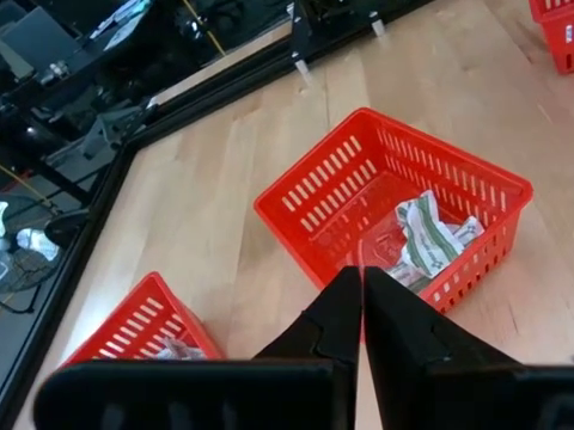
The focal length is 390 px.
1. Find the depth of the point at (223,130). Round it.
Around 53cm.
2. Find the depth of the point at (31,63). Round it.
Around 202cm.
3. Find the depth of the point at (133,381). Round it.
Around 4cm.
4. Find the depth of the point at (539,66). Round it.
Around 30cm.
5. Find the depth of the point at (376,345). Round it.
Around 8cm.
